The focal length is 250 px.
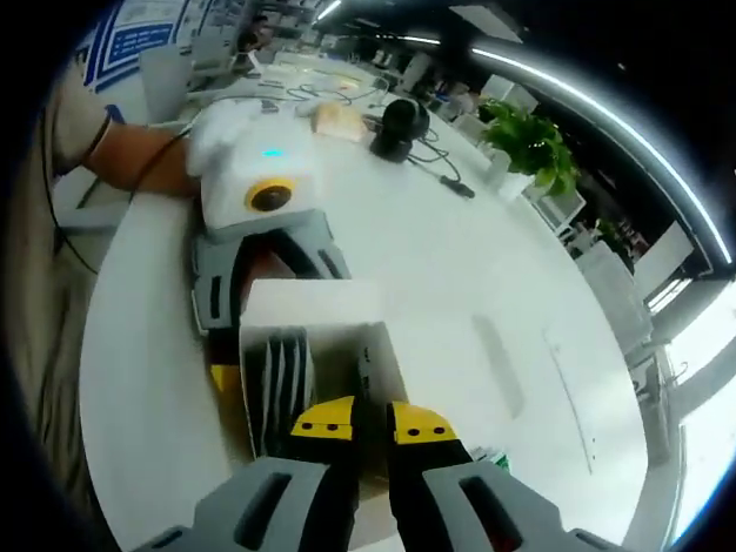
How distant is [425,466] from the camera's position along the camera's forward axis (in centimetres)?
5.8

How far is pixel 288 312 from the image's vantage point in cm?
11.2

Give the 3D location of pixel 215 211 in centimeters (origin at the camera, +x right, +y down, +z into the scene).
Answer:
(-8.5, -3.6, 11.6)

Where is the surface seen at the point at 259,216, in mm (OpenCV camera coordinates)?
(-65, -35, 135)

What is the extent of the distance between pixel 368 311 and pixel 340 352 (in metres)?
0.029

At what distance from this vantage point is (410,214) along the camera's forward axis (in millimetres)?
368

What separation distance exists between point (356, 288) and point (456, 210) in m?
0.392

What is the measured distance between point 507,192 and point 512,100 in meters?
4.588

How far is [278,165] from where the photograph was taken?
0.110 meters

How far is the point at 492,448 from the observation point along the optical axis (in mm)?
179

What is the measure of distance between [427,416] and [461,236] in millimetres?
354

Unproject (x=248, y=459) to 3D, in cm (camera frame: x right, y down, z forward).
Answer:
(-8.0, 11.9, 11.6)

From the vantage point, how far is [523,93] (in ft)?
9.631

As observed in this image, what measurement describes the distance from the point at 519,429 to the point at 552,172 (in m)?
0.657

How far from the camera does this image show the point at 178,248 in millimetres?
184

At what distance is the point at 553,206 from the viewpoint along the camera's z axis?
1.956 m

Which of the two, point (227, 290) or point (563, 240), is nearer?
point (227, 290)

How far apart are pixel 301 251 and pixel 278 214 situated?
0.035 m

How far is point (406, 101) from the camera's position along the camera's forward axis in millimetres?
394

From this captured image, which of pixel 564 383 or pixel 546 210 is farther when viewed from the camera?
pixel 546 210

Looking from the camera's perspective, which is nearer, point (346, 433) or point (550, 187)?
point (346, 433)

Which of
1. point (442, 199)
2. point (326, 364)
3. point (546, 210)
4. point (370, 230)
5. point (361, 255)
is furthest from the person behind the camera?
point (546, 210)

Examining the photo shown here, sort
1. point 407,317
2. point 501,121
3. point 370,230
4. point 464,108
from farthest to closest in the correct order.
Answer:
point 464,108, point 501,121, point 370,230, point 407,317
